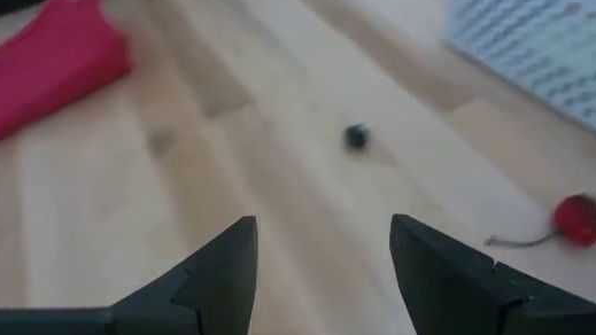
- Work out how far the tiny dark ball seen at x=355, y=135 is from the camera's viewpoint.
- Approx. 9.0 in
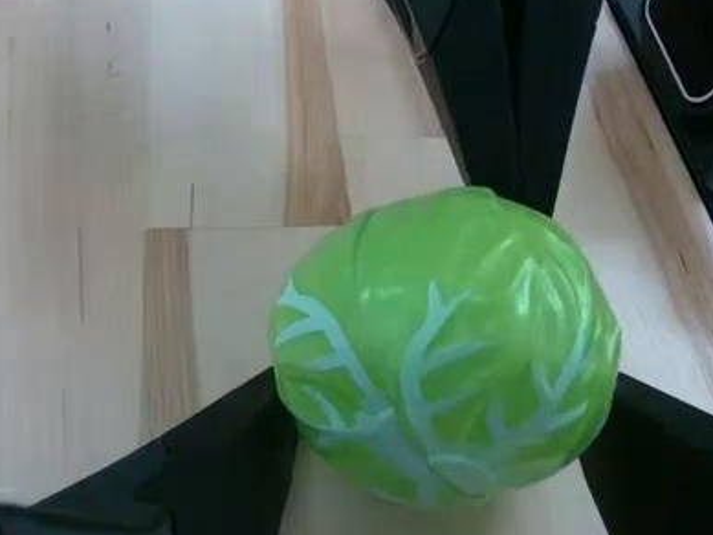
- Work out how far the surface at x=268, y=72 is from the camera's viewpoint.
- Approx. 6.2 in
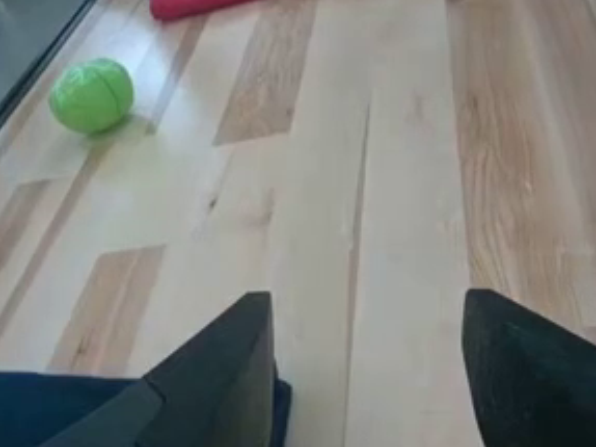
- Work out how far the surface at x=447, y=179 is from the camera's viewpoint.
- Approx. 11.5 in
